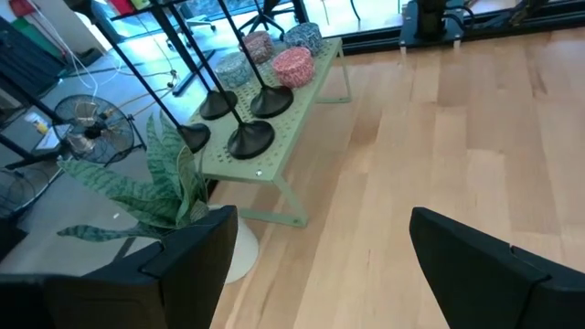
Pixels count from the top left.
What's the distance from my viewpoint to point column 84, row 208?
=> 212.0 cm.
